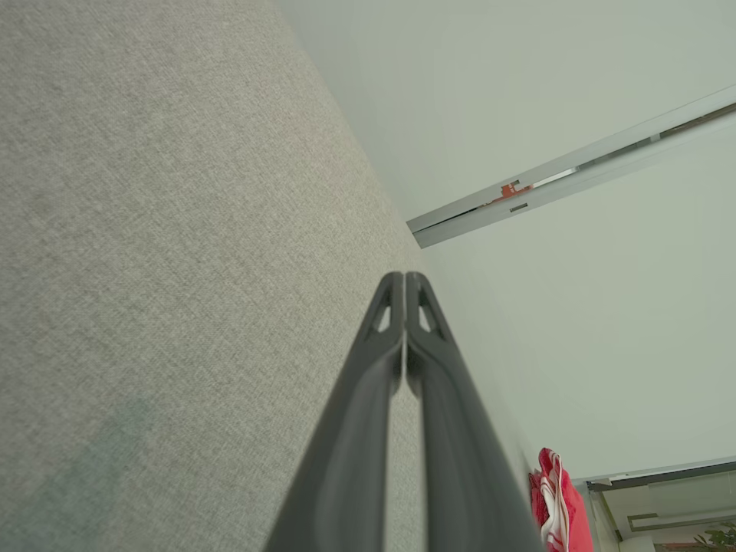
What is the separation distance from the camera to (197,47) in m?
0.231

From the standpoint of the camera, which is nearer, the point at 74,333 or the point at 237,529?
the point at 74,333

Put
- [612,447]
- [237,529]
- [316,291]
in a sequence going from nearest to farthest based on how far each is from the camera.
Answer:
1. [237,529]
2. [316,291]
3. [612,447]

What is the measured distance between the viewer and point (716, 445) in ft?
3.130

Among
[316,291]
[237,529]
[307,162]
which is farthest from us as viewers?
[307,162]

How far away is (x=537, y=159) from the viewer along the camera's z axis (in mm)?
663

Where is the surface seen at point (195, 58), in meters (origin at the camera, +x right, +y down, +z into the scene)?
(-0.105, -0.133, 0.226)

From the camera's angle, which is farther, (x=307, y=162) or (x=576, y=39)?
(x=576, y=39)

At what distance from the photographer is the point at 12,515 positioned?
113mm

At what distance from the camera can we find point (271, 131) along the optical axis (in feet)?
0.871

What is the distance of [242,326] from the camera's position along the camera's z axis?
0.195 metres

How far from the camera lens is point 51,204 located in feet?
0.462

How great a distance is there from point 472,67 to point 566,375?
30.55 inches

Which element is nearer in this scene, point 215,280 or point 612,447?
point 215,280

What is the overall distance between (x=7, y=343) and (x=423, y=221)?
0.722 m

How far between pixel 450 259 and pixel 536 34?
0.448 meters

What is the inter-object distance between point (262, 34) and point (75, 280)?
26.3cm

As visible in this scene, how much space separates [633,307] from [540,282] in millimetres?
214

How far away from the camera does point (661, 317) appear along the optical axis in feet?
2.572

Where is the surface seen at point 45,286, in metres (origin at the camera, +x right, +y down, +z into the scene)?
(-0.112, 0.004, 0.133)

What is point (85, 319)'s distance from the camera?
0.141 metres

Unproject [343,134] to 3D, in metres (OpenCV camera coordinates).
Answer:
(-0.024, -0.144, 0.375)

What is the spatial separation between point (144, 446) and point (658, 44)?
0.783 metres
